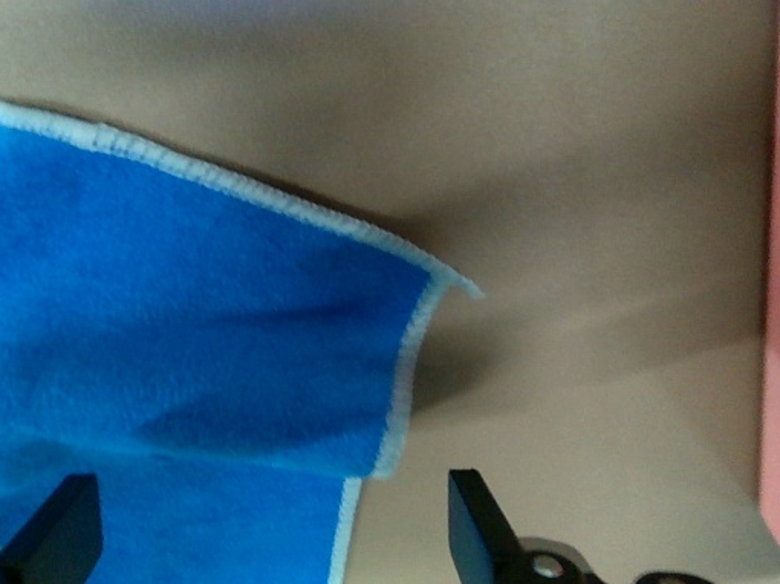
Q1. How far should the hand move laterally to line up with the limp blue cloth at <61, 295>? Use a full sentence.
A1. The off-center distance of the limp blue cloth at <61, 295> from the gripper centerline is 6.1 centimetres left.

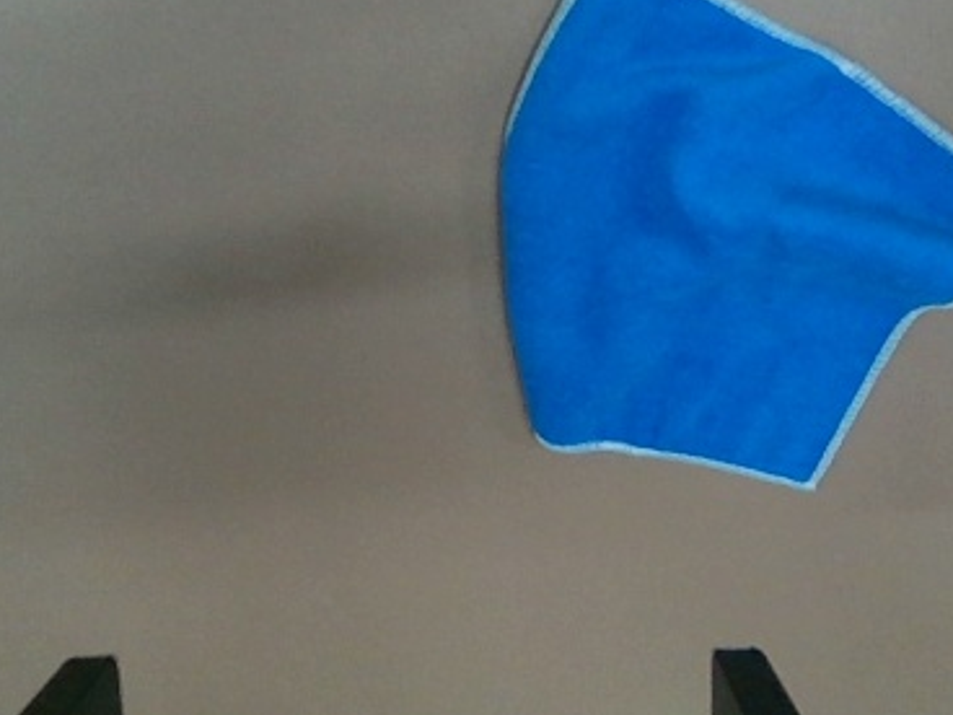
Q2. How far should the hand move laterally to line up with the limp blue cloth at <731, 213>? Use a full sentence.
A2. The off-center distance of the limp blue cloth at <731, 213> from the gripper centerline is 12.3 centimetres right.

